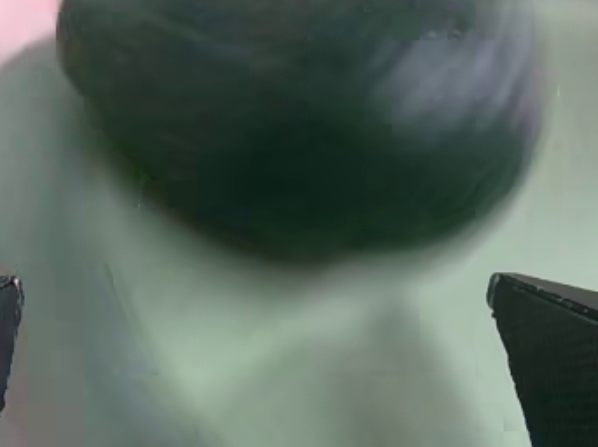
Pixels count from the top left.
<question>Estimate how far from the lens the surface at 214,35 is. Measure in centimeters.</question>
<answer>9 centimeters</answer>
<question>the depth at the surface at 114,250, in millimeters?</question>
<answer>110 millimeters</answer>
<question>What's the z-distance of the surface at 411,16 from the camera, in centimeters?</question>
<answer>10 centimeters</answer>
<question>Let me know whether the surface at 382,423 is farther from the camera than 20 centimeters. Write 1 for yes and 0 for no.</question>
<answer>0</answer>
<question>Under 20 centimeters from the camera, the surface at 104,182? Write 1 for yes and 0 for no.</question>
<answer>1</answer>
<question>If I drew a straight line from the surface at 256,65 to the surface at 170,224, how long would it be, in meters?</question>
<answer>0.03 meters</answer>
